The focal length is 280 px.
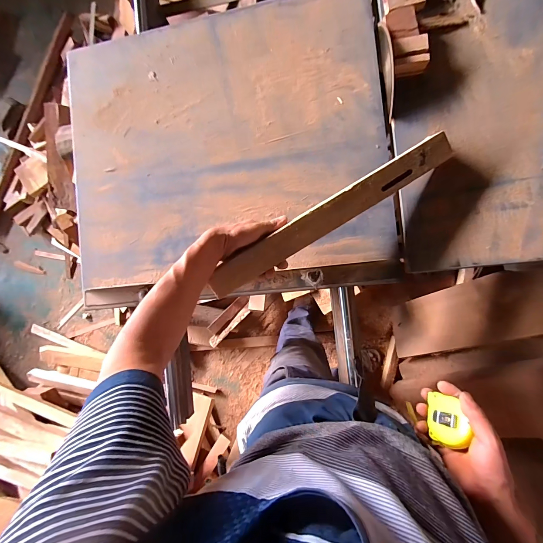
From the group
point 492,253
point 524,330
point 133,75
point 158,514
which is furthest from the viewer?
point 524,330

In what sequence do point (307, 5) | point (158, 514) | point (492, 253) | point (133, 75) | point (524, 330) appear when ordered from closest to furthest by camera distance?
point (158, 514) → point (492, 253) → point (307, 5) → point (133, 75) → point (524, 330)

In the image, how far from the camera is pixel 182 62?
651 mm

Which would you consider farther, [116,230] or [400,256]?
[116,230]

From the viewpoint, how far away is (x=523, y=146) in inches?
20.90

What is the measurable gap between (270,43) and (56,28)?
64.60 inches

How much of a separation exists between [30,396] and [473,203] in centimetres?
175.1

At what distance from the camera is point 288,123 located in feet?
1.99

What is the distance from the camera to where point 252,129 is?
0.62m

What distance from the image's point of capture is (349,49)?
593 millimetres

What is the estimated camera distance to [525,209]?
528mm

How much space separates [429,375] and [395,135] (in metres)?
0.93

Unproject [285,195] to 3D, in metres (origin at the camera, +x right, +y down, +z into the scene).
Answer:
(0.030, -0.163, 0.605)

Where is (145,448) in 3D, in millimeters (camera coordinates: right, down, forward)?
(-98, 138, 222)

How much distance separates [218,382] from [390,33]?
136.4 cm

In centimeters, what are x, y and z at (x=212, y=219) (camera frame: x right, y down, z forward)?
(-13.2, -11.5, 62.8)

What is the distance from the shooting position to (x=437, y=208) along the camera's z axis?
55.1cm

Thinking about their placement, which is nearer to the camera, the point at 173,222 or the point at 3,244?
the point at 173,222

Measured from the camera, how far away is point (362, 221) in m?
0.58

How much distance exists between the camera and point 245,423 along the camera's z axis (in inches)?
18.68

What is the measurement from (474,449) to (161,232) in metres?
0.67

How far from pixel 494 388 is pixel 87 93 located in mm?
1455
